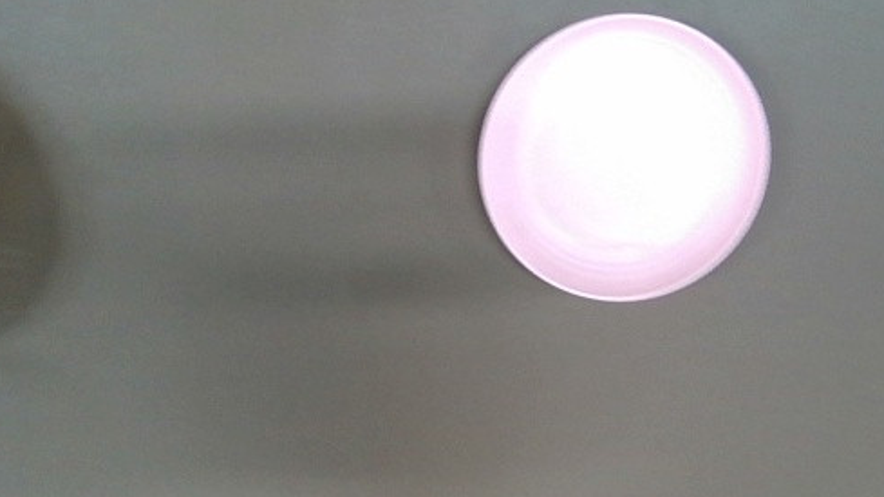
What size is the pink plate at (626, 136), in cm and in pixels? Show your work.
Actual size ≈ 20.0 cm
Opposite edges: (479, 158), (769, 158)
Size in the image = 769 − 479 = 290 px
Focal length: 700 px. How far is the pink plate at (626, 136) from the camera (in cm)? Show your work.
Depth = focal length × actual size ÷ size in the image = 700 × 20.0 ÷ 290 = 48.3 cm
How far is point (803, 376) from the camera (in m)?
0.558
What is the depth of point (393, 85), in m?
0.489
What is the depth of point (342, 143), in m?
0.502
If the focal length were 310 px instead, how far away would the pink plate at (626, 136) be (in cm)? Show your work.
Depth = focal length × actual size ÷ size in the image = 310 × 20.0 ÷ 290 = 21.4 cm
